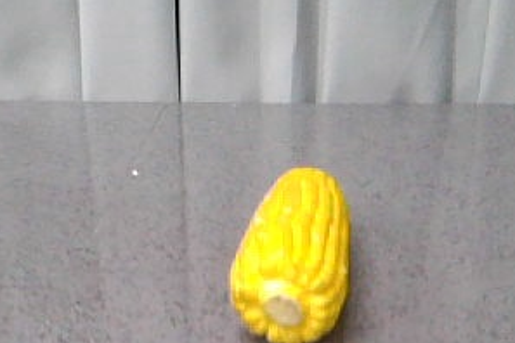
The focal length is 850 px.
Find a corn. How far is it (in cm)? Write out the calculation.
Pixel: (290, 269)
Edge pixels: (245, 236), (347, 276)
Span in pixels = √((347 - 245)² + (276 - 236)²) = 110 px
Actual span ≈ 4.9 cm
Depth = focal length · actual span / span in pixels = 850 · 4.9 / 110 = 37.9 cm
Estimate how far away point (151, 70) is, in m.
0.78
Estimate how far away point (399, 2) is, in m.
0.73
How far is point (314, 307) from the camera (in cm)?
35.8
